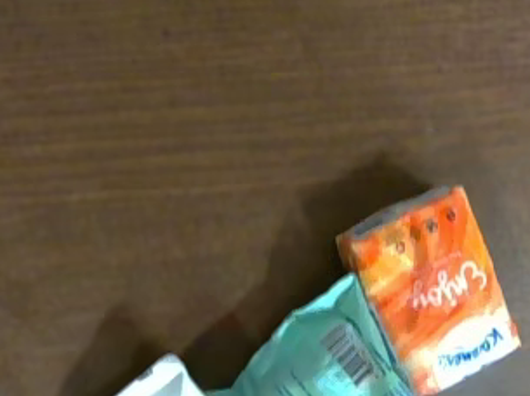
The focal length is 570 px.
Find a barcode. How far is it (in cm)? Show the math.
Position in the image: (346, 349)
Opposite edges: (331, 329), (365, 377)
Size in the image = sqrt((365 - 331)**2 + (377 - 329)**2) = 59 px
Physical size ~ 2.3 cm
Depth = focal length * physical size / size in the image = 570 * 2.3 / 59 = 22.2 cm
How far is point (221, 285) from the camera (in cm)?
23.7
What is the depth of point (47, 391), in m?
0.232
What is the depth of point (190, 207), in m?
0.230
